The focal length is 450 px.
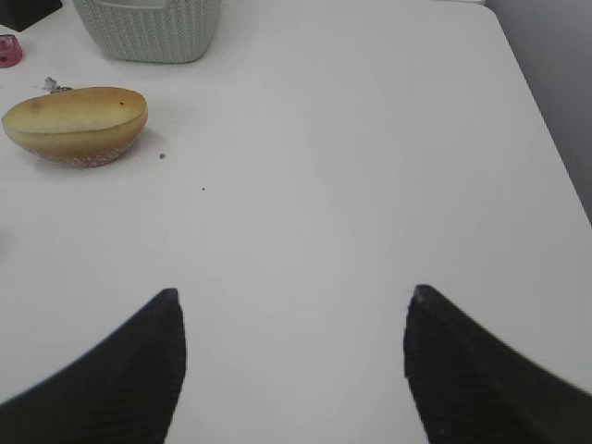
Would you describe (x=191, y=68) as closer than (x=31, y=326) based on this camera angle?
No

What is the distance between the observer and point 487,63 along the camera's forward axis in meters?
0.565

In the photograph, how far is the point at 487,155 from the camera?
1.536 feet

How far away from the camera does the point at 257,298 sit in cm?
35.7

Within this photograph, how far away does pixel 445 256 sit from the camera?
1.283ft

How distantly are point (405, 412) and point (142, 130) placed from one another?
0.348 metres

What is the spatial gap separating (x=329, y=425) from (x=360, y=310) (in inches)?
3.42

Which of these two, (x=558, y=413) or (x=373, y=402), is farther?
(x=373, y=402)

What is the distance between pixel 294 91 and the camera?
0.512 meters

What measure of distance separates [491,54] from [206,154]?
385 mm

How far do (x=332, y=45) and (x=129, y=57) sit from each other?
0.240 meters

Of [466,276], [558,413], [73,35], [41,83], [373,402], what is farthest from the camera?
[73,35]

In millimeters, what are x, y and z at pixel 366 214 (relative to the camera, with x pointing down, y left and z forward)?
(9, -63, 413)

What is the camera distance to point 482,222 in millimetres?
416

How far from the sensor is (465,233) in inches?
16.03

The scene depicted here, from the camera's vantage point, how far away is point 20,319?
335mm

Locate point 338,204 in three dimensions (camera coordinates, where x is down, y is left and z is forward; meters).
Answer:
(0.001, -0.037, 0.418)
